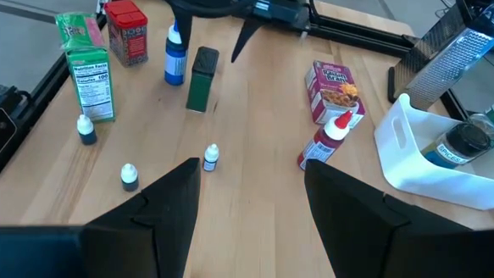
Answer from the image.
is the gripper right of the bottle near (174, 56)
yep
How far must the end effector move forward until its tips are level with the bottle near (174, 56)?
13 inches
